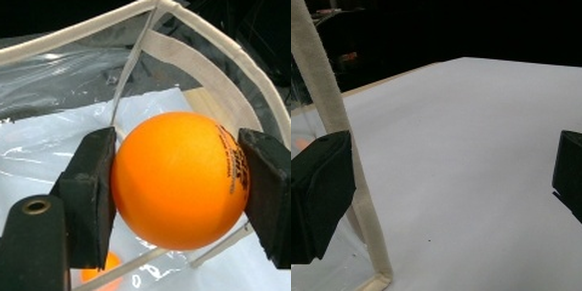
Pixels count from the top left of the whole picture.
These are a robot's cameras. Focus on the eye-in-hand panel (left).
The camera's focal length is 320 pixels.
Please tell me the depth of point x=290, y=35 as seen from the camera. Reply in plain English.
Around 1.389 metres.
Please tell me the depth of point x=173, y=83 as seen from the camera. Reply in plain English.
Around 0.497 metres.
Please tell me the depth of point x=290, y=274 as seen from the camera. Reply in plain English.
Around 0.376 metres.
